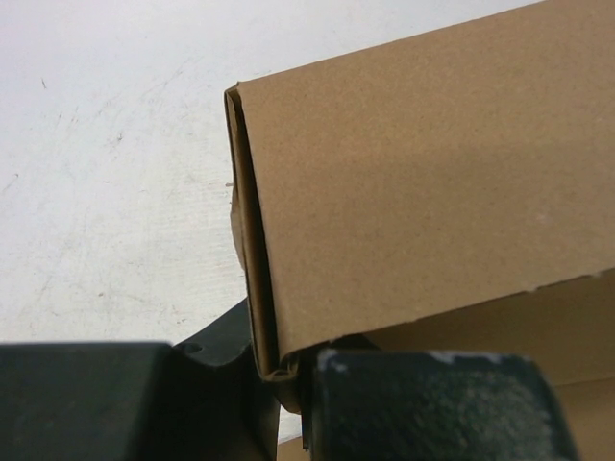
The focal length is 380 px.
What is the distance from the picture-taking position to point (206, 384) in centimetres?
4.2

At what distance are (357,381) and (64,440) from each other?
2.3 cm

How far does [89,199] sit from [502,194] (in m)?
0.32

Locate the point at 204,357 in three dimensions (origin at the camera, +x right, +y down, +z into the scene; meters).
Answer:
(-0.018, 0.021, 0.065)

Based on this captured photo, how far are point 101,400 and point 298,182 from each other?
0.04 m

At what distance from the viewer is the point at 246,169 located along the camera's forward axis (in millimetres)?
73

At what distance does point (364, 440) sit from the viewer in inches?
1.13

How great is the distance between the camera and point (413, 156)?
0.218 feet

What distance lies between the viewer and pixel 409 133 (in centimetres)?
6.9

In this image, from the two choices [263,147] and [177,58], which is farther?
[177,58]

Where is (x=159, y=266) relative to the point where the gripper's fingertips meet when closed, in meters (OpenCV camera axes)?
(-0.099, 0.006, 0.120)

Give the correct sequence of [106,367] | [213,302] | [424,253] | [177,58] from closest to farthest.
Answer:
[106,367], [424,253], [213,302], [177,58]

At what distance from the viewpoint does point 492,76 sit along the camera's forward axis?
0.07 meters

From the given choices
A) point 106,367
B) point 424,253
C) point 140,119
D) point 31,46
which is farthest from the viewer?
point 31,46

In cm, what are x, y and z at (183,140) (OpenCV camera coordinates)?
(-10.4, -8.0, 32.1)

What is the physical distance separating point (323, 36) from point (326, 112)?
328mm

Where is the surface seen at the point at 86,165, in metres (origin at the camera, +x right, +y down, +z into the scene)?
(-0.188, -0.060, 0.323)

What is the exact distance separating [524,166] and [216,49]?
1.218 feet

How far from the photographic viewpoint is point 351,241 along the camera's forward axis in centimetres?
6.1

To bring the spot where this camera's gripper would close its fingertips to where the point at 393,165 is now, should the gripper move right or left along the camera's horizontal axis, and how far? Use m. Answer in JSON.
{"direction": "right", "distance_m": 0.020}

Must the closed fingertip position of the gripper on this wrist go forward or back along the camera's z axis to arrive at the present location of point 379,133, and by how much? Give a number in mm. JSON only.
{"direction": "back", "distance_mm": 80}

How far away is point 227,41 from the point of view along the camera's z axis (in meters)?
0.37

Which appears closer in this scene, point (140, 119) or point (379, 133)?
point (379, 133)

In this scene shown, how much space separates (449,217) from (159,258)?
0.813ft

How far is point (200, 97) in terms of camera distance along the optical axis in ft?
1.12

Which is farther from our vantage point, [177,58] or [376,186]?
[177,58]

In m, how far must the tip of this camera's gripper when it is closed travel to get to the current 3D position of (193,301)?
0.13
